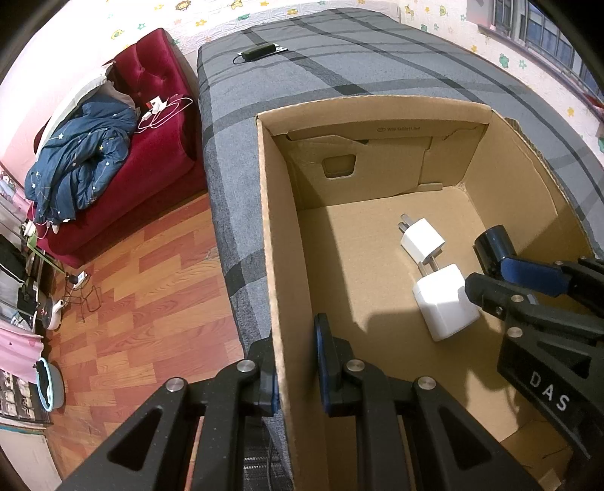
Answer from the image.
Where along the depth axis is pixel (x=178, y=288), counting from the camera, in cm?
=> 90.0 centimeters
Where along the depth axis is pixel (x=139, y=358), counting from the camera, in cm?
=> 79.6 centimeters
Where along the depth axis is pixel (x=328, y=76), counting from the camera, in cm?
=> 39.9 centimeters
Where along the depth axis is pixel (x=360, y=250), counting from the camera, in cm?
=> 20.4 centimeters
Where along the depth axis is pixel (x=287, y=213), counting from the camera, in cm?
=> 13.4 centimeters
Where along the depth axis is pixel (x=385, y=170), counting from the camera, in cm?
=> 19.4 centimeters
